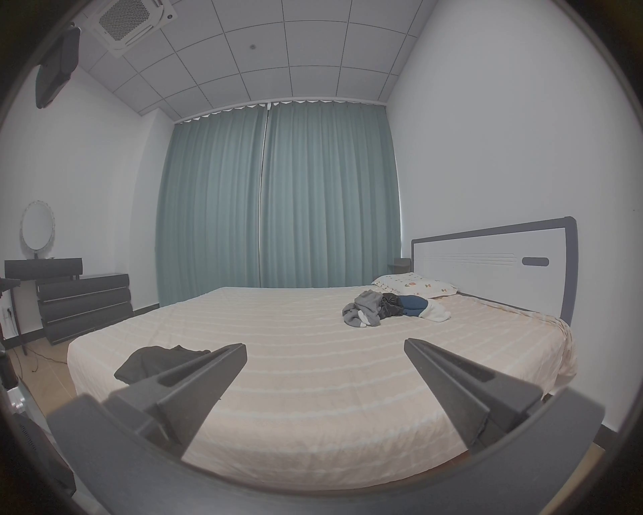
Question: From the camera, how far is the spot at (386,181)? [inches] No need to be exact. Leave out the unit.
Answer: 79

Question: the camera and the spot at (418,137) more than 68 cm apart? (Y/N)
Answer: Y

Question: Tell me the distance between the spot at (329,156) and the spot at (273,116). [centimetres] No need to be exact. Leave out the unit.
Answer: 102

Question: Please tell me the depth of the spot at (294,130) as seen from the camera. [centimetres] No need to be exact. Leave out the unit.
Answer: 195

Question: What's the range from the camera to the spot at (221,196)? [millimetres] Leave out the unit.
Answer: 1931

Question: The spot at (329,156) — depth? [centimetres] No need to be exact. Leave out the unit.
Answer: 197

